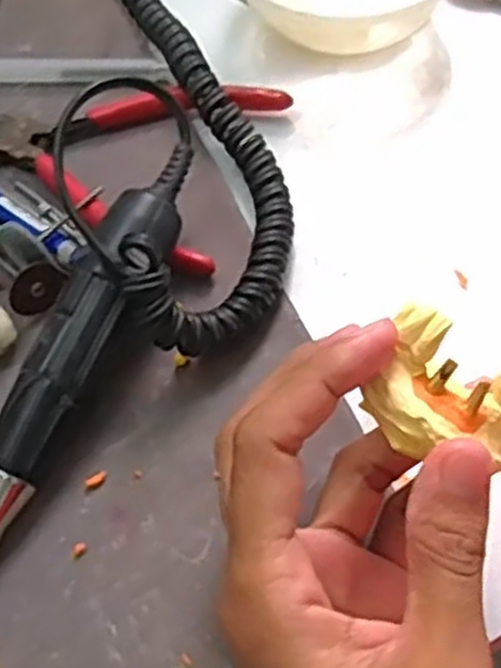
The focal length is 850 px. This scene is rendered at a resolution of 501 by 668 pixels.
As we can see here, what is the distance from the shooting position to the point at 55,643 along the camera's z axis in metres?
0.26

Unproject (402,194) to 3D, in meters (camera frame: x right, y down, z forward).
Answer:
(0.062, -0.056, 0.340)

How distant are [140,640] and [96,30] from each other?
10.28 inches

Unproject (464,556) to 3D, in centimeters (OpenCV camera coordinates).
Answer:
(5.2, 5.4, 20.0)

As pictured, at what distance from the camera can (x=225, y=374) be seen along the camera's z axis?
304 millimetres

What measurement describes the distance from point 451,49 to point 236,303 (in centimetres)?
16.8

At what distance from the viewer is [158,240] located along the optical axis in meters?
0.29

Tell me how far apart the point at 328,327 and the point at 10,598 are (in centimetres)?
14.0

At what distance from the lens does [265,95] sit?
35.4 cm

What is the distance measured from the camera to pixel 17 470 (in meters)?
0.27

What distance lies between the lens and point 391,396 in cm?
21.6

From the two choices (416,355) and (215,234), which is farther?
(215,234)

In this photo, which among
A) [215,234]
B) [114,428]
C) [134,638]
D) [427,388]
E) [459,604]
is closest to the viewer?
[459,604]

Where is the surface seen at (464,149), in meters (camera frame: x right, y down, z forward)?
(0.089, -0.077, 0.347)

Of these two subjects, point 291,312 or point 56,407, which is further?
point 291,312

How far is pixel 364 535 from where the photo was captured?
24.9 centimetres

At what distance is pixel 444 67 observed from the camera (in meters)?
0.37

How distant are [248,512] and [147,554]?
79 mm

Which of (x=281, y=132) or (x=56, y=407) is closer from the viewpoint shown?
(x=56, y=407)

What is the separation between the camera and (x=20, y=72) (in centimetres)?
37.5

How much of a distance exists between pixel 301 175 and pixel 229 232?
4.2 centimetres

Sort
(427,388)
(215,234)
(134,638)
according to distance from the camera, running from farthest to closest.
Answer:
1. (215,234)
2. (134,638)
3. (427,388)

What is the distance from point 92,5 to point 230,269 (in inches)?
6.12
